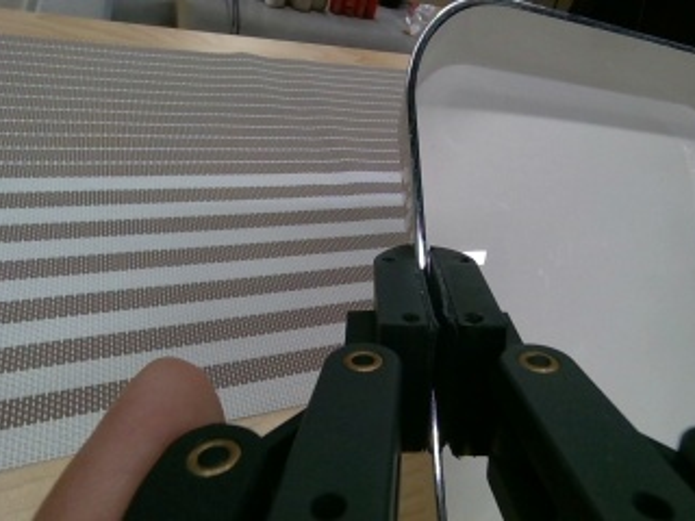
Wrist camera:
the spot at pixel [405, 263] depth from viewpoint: 97mm
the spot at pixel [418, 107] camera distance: 149mm
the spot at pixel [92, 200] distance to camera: 248mm
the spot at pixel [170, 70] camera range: 347mm
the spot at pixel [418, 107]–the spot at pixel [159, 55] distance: 285mm
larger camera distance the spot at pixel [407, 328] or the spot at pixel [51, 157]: The spot at pixel [51, 157]
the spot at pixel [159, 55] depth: 358mm
